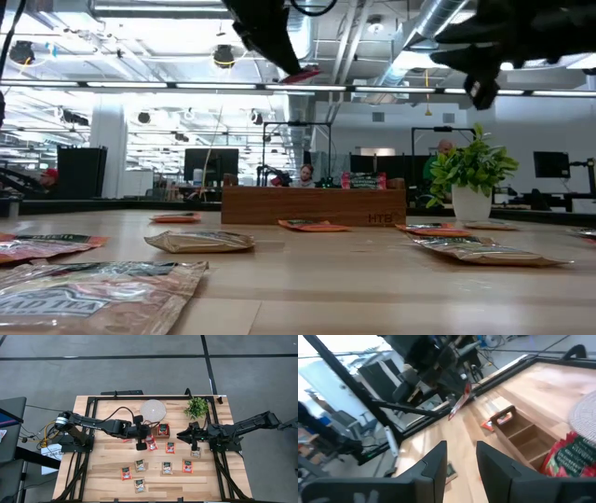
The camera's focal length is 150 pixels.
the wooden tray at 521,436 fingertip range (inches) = 10
